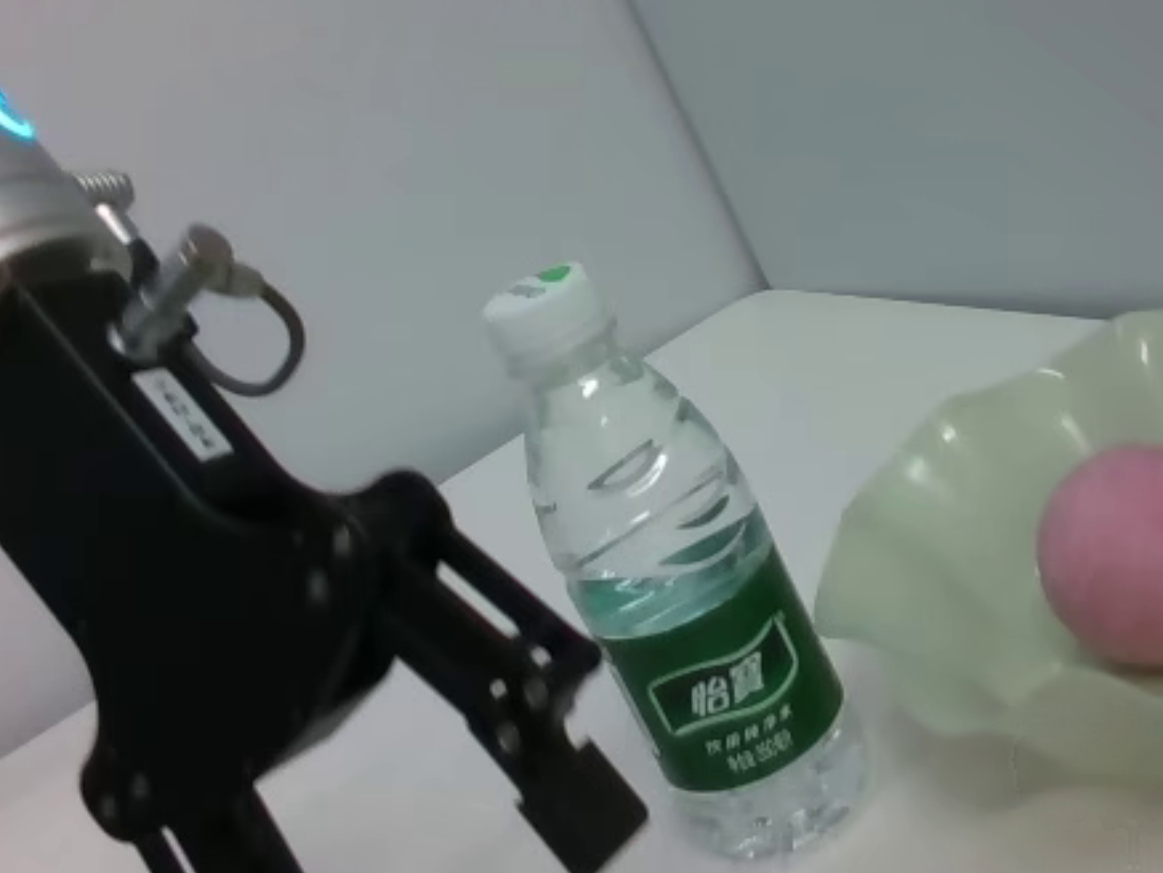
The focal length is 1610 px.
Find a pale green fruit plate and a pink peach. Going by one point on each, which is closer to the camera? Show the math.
Pale green fruit plate: pixel (988, 485), depth ≈ 53.0 cm
Pink peach: pixel (1153, 552), depth ≈ 43.8 cm
Compare the depths: 43.8 < 53.0
Answer: pink peach
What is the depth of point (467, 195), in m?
0.885
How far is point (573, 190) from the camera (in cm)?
91.2
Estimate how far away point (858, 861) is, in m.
0.444
